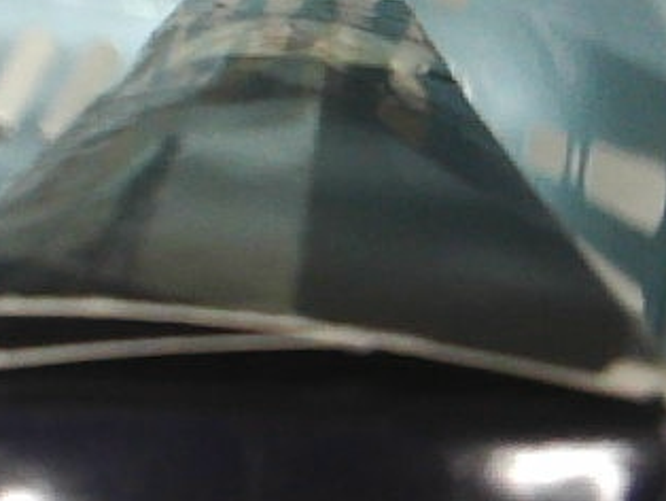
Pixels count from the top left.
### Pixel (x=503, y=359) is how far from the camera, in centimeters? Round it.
about 6 centimeters

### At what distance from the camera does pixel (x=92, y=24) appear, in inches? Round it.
about 10 inches

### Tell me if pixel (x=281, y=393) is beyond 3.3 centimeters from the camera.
yes

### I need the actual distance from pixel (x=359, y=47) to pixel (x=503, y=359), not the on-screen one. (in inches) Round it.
about 3 inches

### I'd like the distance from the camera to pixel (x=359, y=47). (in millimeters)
about 124 millimeters

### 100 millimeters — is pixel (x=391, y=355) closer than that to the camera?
yes

